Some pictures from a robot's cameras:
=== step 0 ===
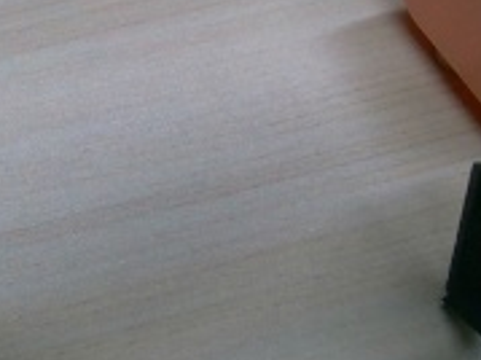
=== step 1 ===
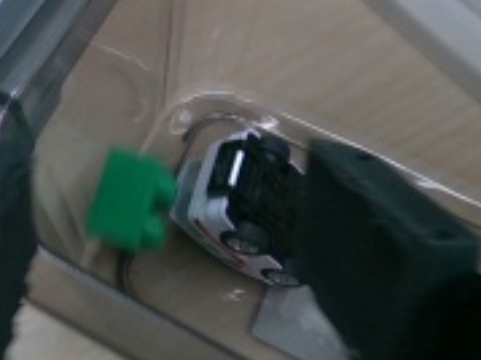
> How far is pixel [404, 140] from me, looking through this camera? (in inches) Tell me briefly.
Roughly 12 inches from the viewpoint.
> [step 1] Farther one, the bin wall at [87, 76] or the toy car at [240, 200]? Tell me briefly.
That's the toy car.
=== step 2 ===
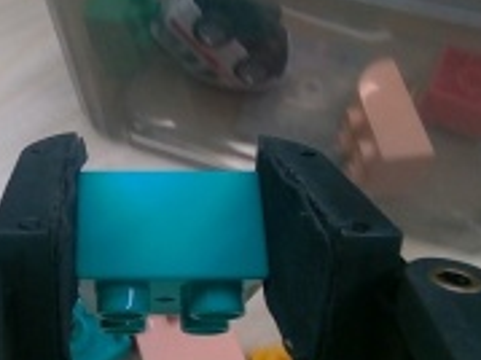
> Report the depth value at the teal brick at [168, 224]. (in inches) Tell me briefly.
That's 4 inches.
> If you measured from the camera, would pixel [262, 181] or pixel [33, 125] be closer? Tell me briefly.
That would be pixel [262, 181].
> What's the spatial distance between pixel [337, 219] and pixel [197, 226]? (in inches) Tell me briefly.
About 1 inch, straight-line.
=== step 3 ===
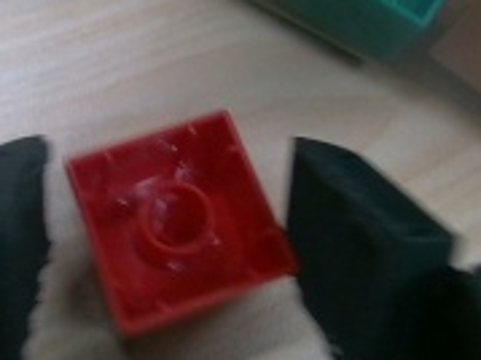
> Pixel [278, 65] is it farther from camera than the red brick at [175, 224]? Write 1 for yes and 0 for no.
1
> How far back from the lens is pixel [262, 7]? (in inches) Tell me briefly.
Its depth is about 6 inches.
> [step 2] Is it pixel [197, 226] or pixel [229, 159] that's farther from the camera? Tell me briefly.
Pixel [229, 159] is the farther one.
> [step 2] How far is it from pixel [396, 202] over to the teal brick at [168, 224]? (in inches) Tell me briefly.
~7 inches
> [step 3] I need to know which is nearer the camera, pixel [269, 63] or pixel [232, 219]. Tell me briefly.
Pixel [232, 219] sits closer.
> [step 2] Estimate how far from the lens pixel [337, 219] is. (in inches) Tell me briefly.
Its depth is about 3 inches.
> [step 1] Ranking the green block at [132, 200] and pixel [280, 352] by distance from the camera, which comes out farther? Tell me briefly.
It would be pixel [280, 352].
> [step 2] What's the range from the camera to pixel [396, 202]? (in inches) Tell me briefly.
It's roughly 10 inches from the lens.
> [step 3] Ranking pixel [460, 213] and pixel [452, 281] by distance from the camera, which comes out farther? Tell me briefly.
Looks like pixel [460, 213].
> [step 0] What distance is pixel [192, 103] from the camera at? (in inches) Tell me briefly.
Somewhere near 4 inches.
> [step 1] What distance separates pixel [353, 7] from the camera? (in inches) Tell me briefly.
Approximately 13 inches.
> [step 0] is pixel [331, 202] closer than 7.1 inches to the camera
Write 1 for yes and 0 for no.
1
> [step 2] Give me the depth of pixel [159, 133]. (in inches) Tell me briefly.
10 inches, roughly.
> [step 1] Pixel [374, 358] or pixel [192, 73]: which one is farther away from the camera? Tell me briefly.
I'd go with pixel [192, 73].
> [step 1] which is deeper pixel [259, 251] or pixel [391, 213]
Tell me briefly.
Pixel [259, 251] is deeper.
